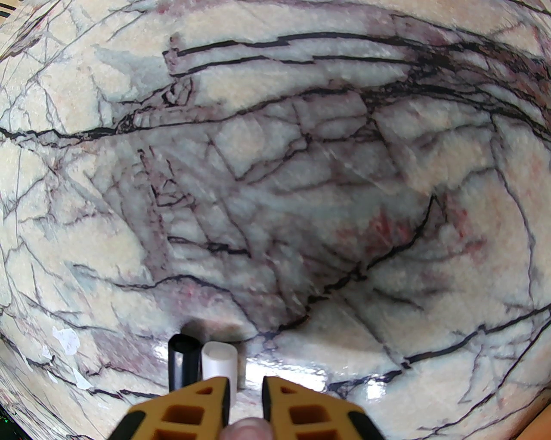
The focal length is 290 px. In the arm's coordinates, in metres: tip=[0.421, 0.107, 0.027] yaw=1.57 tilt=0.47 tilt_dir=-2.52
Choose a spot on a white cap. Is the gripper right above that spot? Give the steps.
White cap: pixel (218, 356)
Where the gripper would land: (271, 334)
Gap right in the image ~ -0.019 m
Gap up in the image ~ -0.008 m
Image right, in the arm's axes = (cos(yaw), sin(yaw)) = (cos(1.57), sin(1.57)) = (0.001, 1.000)
Image up, in the arm's axes = (-sin(yaw), cos(yaw)) = (-1.000, 0.001)
Move = gap right * image right + gap up * image up = -0.019 * (0.001, 1.000) + (-0.008) * (-1.000, 0.001) = (0.008, -0.019) m
Goal = tip + move = (0.421, 0.107) + (0.008, -0.019) = (0.429, 0.088) m
Distance to move = sqrt(0.008**2 + (-0.019)**2) = 0.021 m
Lined up (within 0.02 m)? 0.021 >= 0.02, so no
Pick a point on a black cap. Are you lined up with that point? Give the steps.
Black cap: pixel (184, 349)
Where the gripper would land: (271, 334)
Gap right in the image ~ -0.036 m
Gap up in the image ~ -0.009 m
Image right, in the arm's axes = (cos(yaw), sin(yaw)) = (cos(1.57), sin(1.57)) = (0.001, 1.000)
Image up, in the arm's axes = (-sin(yaw), cos(yaw)) = (-1.000, 0.001)
Move = gap right * image right + gap up * image up = -0.036 * (0.001, 1.000) + (-0.009) * (-1.000, 0.001) = (0.009, -0.036) m
Goal = tip + move = (0.421, 0.107) + (0.009, -0.036) = (0.430, 0.071) m
Distance to move = sqrt(0.009**2 + (-0.036)**2) = 0.037 m
Lined up (within 0.02 m)? 0.037 >= 0.02, so no
